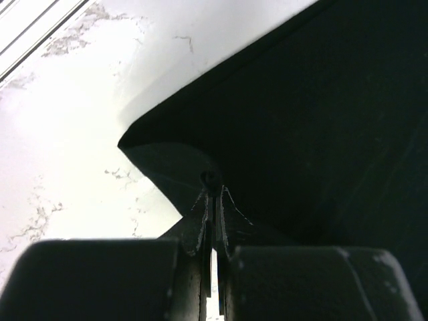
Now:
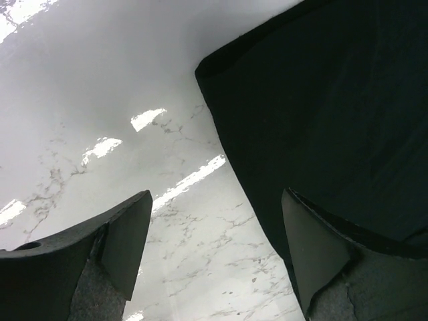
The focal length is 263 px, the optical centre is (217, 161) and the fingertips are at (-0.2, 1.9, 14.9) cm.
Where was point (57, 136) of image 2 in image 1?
[38, 184]
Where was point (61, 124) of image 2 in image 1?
[39, 176]
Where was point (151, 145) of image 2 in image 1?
[108, 187]
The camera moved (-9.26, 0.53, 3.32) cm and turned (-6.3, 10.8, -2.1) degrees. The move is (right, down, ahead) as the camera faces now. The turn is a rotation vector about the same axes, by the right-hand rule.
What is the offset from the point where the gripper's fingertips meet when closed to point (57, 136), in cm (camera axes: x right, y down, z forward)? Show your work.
In image 1: (38, 184)
Lens distortion: small
Corrected for the turn = (38, 184) rotated by (6.3, -10.8, 2.1) degrees = (-46, 148)
Shift in x = -46 - 57 = -103 px
Pixels from centre = -46 - 217 = -263 px
Depth = (focal length · move right - pixels from centre · move ahead) / shift = (263 · (-9.26) - (-263) · 3.32) / (-103) = (-2435.38 - (-873.16)) / (-103) = -1562.22 / (-103) = 15.2 cm
Right of the camera ≈ -9.4 cm
Down from the camera ≈ -1.5 cm
Offset = (right, down, depth) - fingertips = (-9.4, -1.5, 15.2) - (-0.2, 1.9, 14.9) = (-9.2, -3.4, 0.3) cm
Between the fingers? no
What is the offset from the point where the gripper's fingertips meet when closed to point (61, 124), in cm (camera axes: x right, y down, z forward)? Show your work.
In image 1: (39, 176)
Lens distortion: small
Corrected for the turn = (39, 176) rotated by (6.3, -10.8, 2.1) degrees = (-45, 138)
Shift in x = -45 - 61 = -106 px
Pixels from centre = -45 - 217 = -262 px
Depth = (focal length · move right - pixels from centre · move ahead) / shift = (263 · (-9.26) - (-262) · 3.32) / (-106) = (-2435.38 - (-869.84)) / (-106) = -1565.54 / (-106) = 14.8 cm
Right of the camera = (x - centre x) · depth / focal length = (61 - 217) · 14.8 / 263 = -8.8 cm
Down from the camera = (y - centre y) · depth / focal length = (124 - 161) · 14.8 / 263 = -2.1 cm
Offset = (right, down, depth) - fingertips = (-8.8, -2.1, 14.8) - (-0.2, 1.9, 14.9) = (-8.6, -4.0, -0.1) cm
Between the fingers? no
